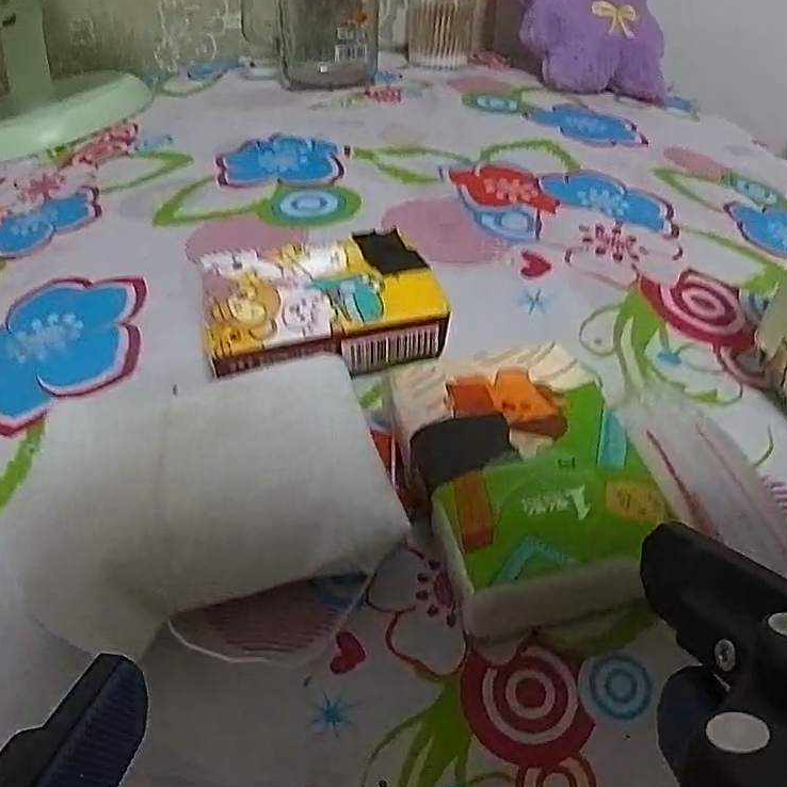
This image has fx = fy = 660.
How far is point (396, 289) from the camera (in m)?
0.195
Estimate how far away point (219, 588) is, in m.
0.132
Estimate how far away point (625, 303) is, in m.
0.239
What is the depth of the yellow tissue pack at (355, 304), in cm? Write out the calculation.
True span ≈ 7.3 cm
Opposite edges: (203, 327), (443, 291)
Span in pixels = √((443 − 203)² + (327 − 291)²) = 243 px
Distance = focal length × true span / span in pixels = 660 × 7.3 / 243 = 19.8 cm
